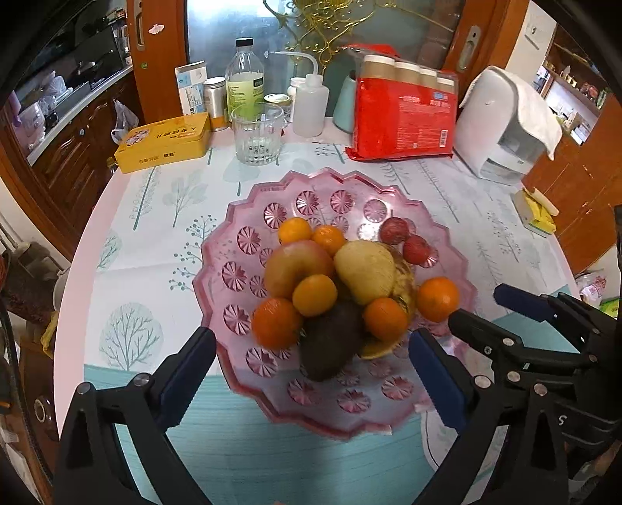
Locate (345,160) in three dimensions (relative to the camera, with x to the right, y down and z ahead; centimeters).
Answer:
(6.6, -18.7, 40.4)

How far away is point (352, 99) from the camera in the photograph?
1.285ft

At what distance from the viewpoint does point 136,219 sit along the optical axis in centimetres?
28.9

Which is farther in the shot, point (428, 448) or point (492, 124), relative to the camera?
point (492, 124)

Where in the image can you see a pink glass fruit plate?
(268,209)

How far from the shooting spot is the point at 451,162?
0.477m

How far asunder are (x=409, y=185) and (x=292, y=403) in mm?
396

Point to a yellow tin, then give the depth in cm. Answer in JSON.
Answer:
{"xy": [165, 141], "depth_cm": 32.1}

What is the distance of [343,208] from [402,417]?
0.238 metres

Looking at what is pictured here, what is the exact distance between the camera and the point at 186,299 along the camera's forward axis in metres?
0.244

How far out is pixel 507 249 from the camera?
1.181 feet

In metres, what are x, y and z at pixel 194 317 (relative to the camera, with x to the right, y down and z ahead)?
(-0.125, 0.060, 0.236)

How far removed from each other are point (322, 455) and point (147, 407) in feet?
0.670

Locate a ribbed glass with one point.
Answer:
(256, 134)

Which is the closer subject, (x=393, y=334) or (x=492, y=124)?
(x=393, y=334)

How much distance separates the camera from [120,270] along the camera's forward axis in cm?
24.7

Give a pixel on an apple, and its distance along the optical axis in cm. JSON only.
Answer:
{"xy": [294, 266], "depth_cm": 20.4}

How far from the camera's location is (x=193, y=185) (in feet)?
1.091

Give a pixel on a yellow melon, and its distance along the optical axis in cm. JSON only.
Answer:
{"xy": [365, 269], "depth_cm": 20.6}

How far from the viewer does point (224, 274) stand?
210 millimetres

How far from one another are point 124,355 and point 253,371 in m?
0.172

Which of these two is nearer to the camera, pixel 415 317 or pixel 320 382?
pixel 320 382

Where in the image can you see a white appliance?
(505,128)
